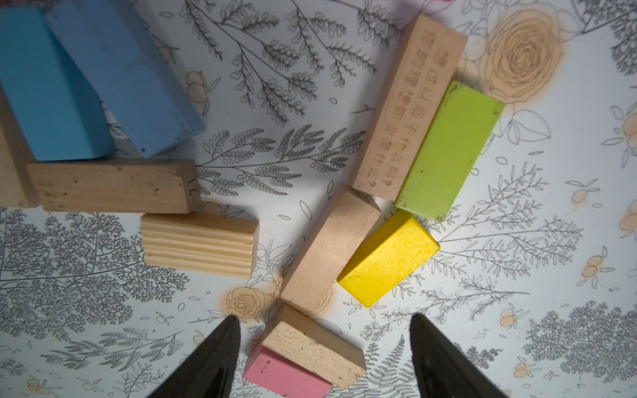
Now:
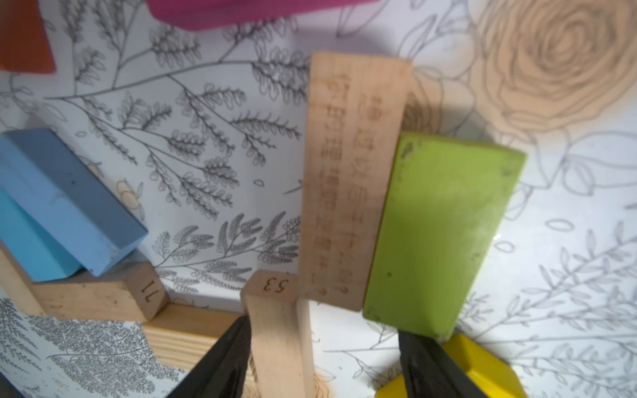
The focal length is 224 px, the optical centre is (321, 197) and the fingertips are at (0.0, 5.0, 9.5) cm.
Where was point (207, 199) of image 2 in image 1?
[282, 106]
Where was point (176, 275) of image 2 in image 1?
[220, 176]
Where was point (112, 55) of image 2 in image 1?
out of view
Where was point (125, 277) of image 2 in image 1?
[179, 164]
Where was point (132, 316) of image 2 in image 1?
[170, 207]
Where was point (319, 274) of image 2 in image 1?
[375, 169]
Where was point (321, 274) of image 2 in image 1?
[377, 169]
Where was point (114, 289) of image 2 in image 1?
[162, 174]
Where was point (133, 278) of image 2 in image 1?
[184, 167]
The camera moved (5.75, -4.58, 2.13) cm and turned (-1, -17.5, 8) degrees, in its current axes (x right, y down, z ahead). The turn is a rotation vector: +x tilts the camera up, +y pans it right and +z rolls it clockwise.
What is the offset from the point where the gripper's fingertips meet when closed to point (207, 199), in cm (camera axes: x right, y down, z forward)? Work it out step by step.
Same point in image 1: (282, 106)
Lens distortion: small
With the camera's turn undone = (282, 106) rotated by (1, 17.5, -8) degrees = (338, 104)
Shift in x = 338 - 207 = 131 px
Pixels from centre = 338 - 321 = 17 px
Depth = (focal length · move right - pixels from centre · move ahead) / shift = (224 · 5.75 - 17 · 2.13) / 131 = (1288 - 36.21) / 131 = 1251.79 / 131 = 9.6 cm
Right of the camera = (x - centre x) · depth / focal length = (207 - 321) · 9.6 / 224 = -4.9 cm
Down from the camera = (y - centre y) · depth / focal length = (199 - 197) · 9.6 / 224 = 0.1 cm
From the fingertips = (right, down, depth) - fingertips = (-4.9, 0.1, 9.6) - (0.0, 5.0, 9.5) = (-4.9, -4.9, 0.1) cm
Between the fingers? no
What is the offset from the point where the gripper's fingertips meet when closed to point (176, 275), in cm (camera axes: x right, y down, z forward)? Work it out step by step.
Same point in image 1: (220, 176)
Lens distortion: small
With the camera's turn undone = (220, 176) rotated by (1, 17.5, -8) degrees = (292, 183)
Shift in x = 292 - 176 = 116 px
Pixels from centre = 292 - 321 = -29 px
Depth = (focal length · move right - pixels from centre · move ahead) / shift = (224 · 5.75 - (-29) · 2.13) / 116 = (1288 - (-61.77)) / 116 = 1349.77 / 116 = 11.6 cm
Right of the camera ≈ -7.5 cm
Down from the camera ≈ 3.8 cm
From the fingertips = (right, down, depth) - fingertips = (-7.5, 3.8, 11.6) - (0.0, 5.0, 9.5) = (-7.5, -1.2, 2.1) cm
Between the fingers? no
